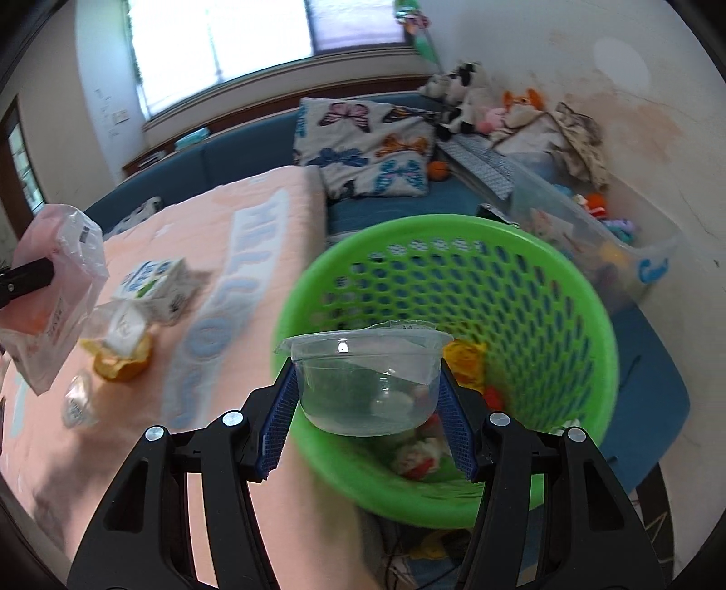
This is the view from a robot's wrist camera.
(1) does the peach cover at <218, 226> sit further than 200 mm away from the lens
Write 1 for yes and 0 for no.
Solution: 1
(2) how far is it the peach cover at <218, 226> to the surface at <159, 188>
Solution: approx. 1175 mm
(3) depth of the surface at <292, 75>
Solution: approx. 1378 mm
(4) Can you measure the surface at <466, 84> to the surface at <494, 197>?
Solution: approx. 539 mm
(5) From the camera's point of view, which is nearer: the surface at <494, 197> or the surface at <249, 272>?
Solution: the surface at <249, 272>
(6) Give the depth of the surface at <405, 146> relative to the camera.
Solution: approx. 1030 mm
